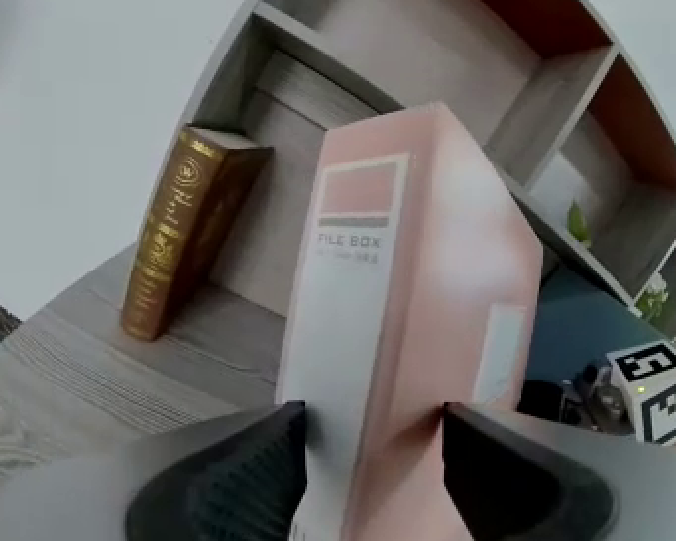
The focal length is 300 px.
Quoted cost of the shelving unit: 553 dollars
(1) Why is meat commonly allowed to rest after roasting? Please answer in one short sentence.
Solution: Resting helps the meat retain its juices when it is carved.
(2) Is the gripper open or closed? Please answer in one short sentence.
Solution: The gripper is partly open, as its two fingers are visibly apart.
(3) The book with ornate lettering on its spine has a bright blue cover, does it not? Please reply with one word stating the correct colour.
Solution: Brown.
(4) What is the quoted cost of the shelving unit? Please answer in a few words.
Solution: 553 dollars.
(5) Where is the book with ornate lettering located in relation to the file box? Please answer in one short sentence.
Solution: The book is to the left of the file box.
(6) How much depth separates point [365, 458] from point [199, 322], in centimetres?
Solution: 28.9
(7) Of point [631, 151] and the gold-brown book at [181, 230], is the latter farther from the camera?
Solution: Nope
